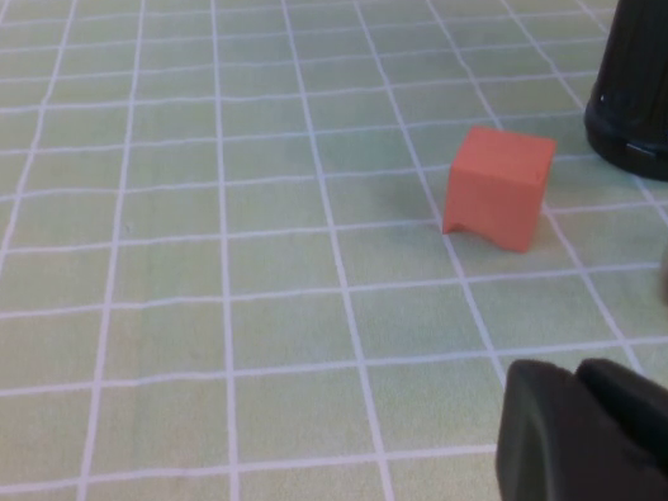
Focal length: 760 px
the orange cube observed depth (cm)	30.5
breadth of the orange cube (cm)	3.7
